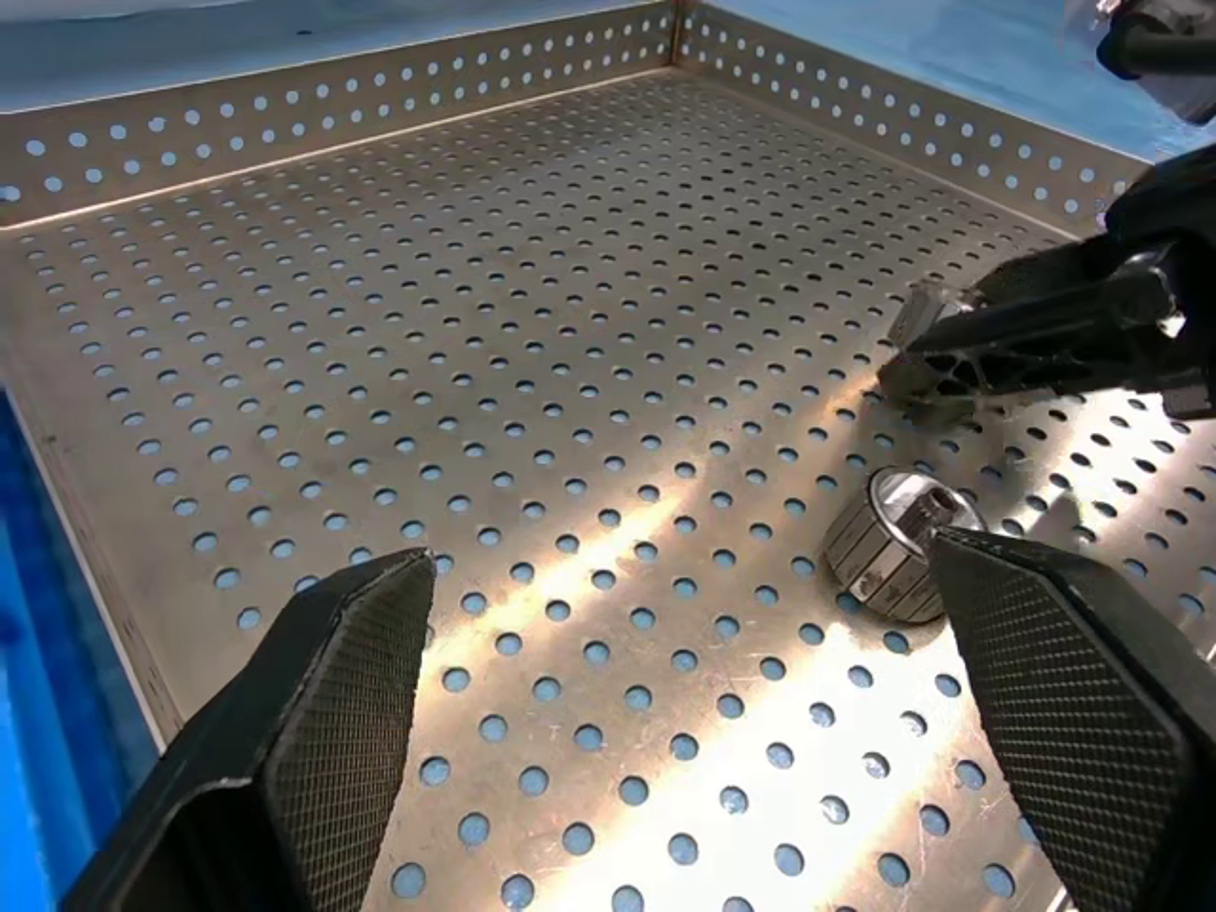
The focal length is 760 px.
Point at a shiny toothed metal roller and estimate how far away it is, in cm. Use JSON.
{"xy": [876, 540], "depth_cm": 18.7}
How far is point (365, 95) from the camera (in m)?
0.363
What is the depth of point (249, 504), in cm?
20.6
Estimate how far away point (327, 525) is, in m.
0.205
